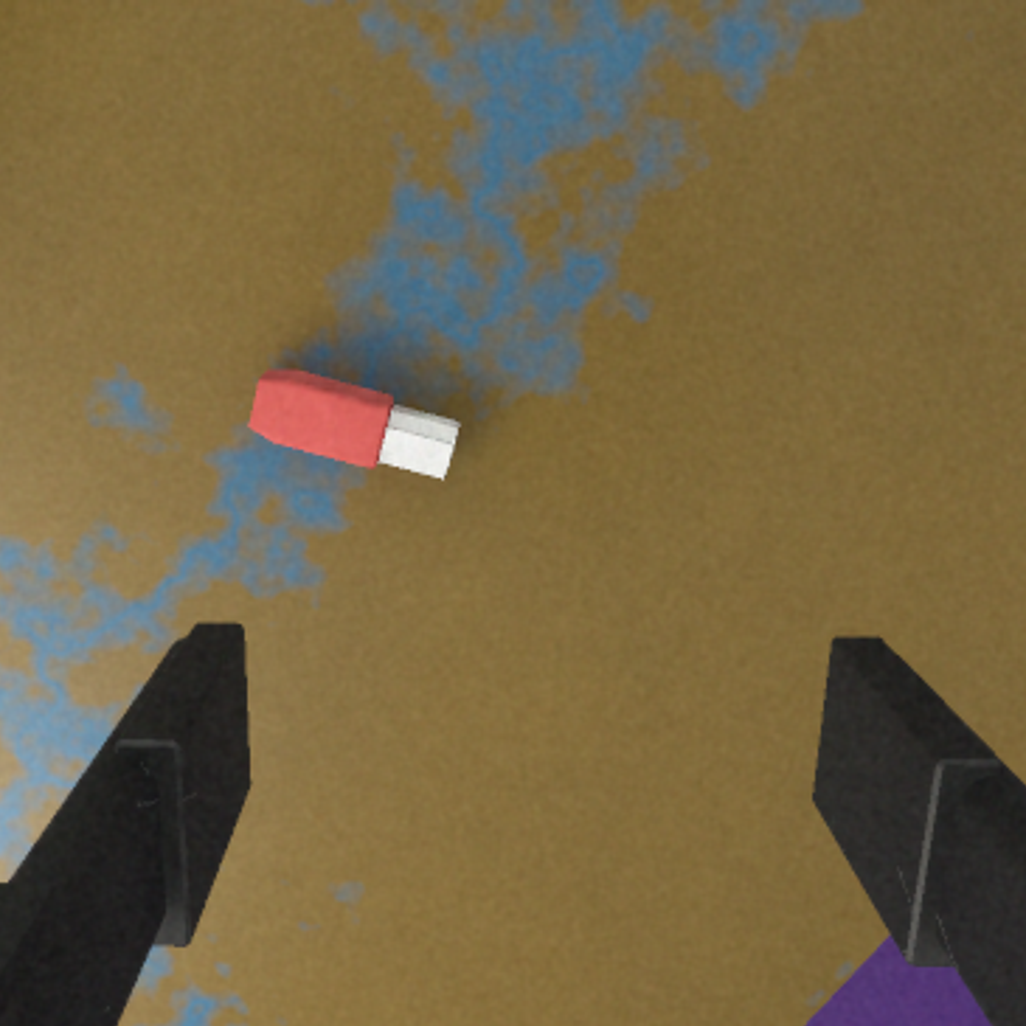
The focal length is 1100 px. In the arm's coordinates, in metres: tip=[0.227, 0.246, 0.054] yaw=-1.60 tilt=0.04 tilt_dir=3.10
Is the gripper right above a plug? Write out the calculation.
Plug: at (349, 423)
Where the gripper would land: (509, 499)
Offset right in the image ~ -0.034 m
Offset up in the image ~ 0.020 m
Image right, in the arm's axes = (cos(yaw), sin(yaw)) = (cos(-1.60), sin(-1.60)) = (-0.029, -1.000)
Image up, in the arm's axes = (-sin(yaw), cos(yaw)) = (1.000, -0.029)
Move = offset right * image right + offset up * image up = -0.034 * (-0.029, -1.000) + 0.020 * (1.000, -0.029) = (0.021, 0.033) m
New position = tip + move = (0.227, 0.246) + (0.021, 0.033) = (0.248, 0.279) m
Length of the move = sqrt(0.021**2 + 0.033**2) = 0.039 m
Lined up (within 0.02 m)? 0.039 >= 0.02, so no
